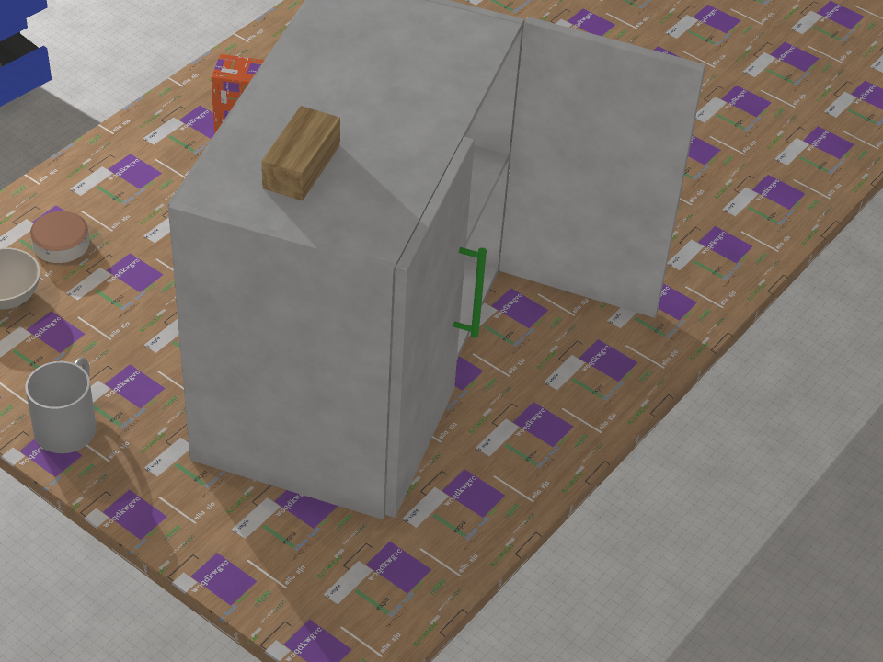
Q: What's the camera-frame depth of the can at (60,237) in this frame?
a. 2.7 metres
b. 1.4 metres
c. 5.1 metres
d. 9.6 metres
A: a
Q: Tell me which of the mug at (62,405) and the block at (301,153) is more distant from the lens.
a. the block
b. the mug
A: b
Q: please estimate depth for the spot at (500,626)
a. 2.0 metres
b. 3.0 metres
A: b
